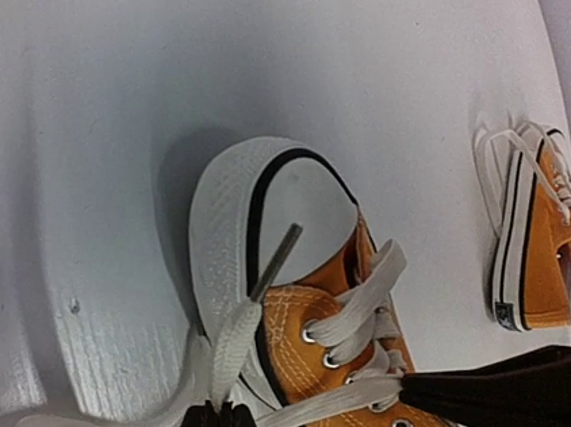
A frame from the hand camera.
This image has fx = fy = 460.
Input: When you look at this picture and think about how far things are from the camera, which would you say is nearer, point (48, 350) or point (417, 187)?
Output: point (48, 350)
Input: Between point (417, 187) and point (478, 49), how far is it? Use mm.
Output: 203
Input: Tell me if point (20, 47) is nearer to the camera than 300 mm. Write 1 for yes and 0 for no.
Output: 1
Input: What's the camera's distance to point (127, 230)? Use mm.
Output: 164
